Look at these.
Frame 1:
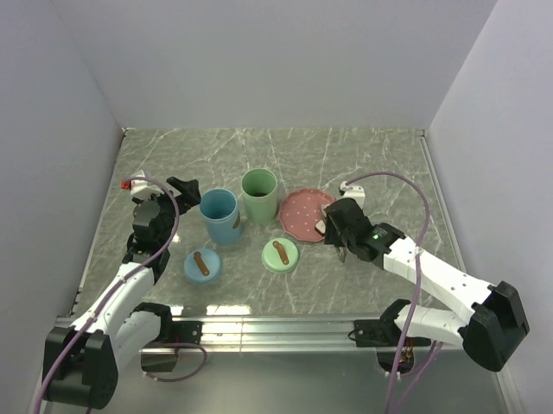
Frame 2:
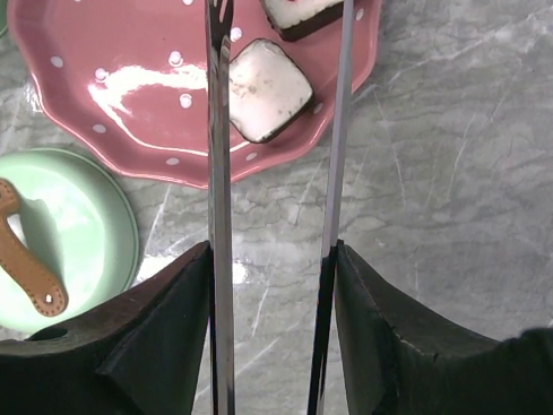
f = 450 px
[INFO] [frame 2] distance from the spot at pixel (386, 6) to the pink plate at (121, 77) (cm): 15.0
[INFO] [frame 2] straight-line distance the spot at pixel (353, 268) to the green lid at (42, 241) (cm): 19.7
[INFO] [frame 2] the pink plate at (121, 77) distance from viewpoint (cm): 24.7
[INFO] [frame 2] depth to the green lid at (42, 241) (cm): 24.6
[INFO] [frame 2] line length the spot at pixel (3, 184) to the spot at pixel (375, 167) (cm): 20.4
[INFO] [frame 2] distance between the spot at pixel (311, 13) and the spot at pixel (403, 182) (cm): 10.2
